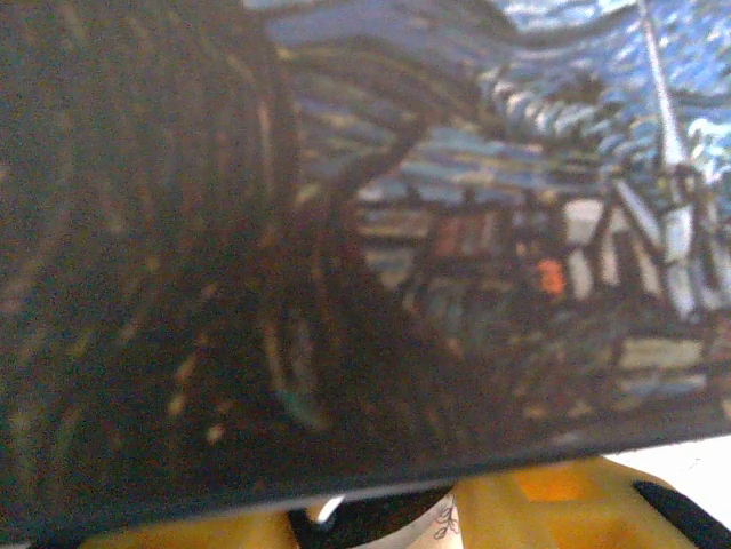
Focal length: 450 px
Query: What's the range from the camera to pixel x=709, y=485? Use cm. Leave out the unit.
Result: 12.5
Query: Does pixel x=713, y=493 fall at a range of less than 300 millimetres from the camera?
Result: Yes.
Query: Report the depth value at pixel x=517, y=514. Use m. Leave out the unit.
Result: 0.057
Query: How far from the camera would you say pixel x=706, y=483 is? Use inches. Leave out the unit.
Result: 4.9
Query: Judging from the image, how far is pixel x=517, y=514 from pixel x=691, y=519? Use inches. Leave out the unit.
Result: 0.8
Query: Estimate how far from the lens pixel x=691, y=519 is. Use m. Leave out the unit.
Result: 0.055
